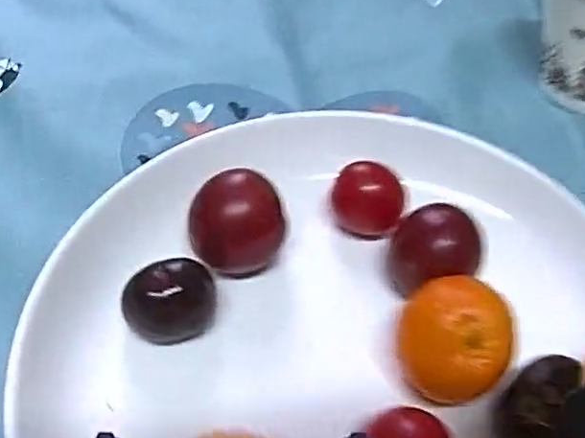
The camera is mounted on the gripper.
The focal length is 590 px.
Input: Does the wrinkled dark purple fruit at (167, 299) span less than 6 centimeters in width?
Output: yes
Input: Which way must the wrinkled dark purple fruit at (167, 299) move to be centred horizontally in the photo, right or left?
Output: right
